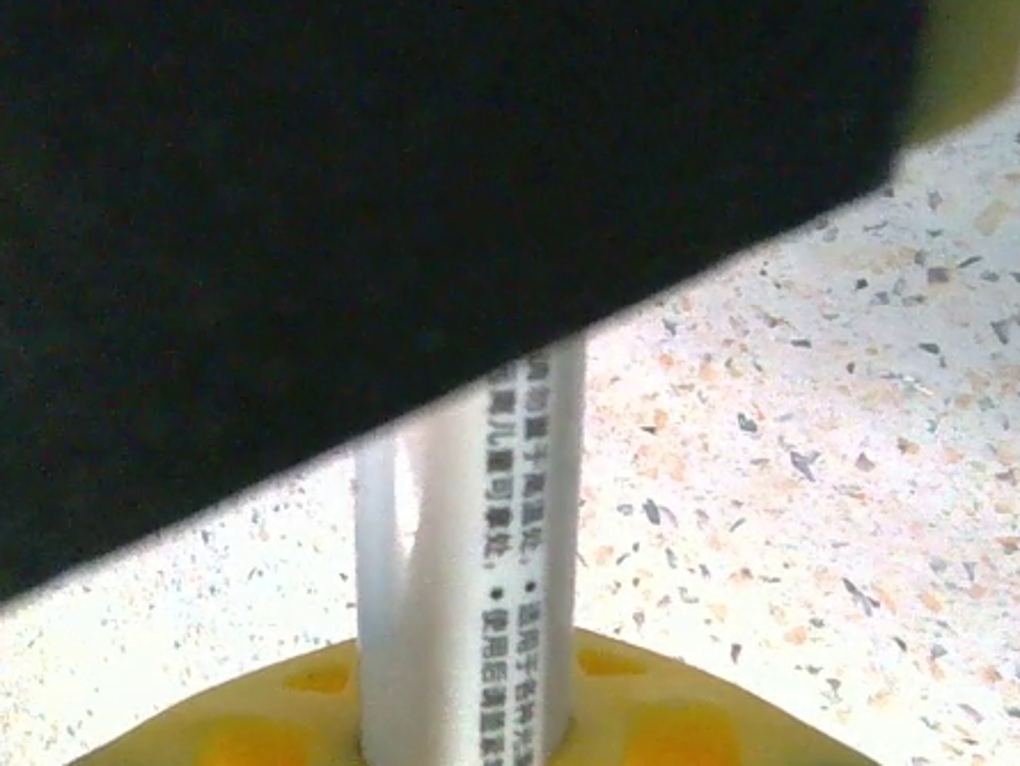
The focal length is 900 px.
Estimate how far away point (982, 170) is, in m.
0.139
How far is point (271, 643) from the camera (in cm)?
25.6
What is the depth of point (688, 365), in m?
0.172
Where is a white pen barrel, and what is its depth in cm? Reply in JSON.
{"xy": [473, 519], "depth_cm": 6.1}
